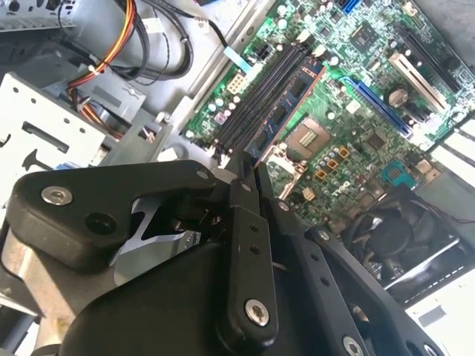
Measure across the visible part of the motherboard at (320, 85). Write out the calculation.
Real size ≈ 25.3 cm
Edges: (253, 39), (442, 169)
Size in pixels = √((442 - 253)² + (169 - 39)²) = 229 px
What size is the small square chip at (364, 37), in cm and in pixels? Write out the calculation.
Real size ≈ 2.3 cm
Edges: (356, 29), (372, 45)
Size in pixels = √((372 - 356)² + (45 - 29)²) = 23 px
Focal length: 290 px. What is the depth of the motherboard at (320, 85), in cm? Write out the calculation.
Distance = focal length × real size / size in pixels = 290 × 25.3 / 229 = 32.0 cm
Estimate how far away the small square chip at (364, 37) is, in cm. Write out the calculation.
Distance = focal length × real size / size in pixels = 290 × 2.3 / 23 = 29.0 cm
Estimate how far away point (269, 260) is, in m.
0.079
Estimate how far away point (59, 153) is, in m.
0.189
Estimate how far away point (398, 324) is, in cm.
8.1
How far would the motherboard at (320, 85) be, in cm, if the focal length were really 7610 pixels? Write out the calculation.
Distance = focal length × real size / size in pixels = 7610 × 25.3 / 229 = 840.8 cm
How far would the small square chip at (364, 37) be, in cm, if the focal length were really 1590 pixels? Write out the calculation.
Distance = focal length × real size / size in pixels = 1590 × 2.3 / 23 = 159.0 cm
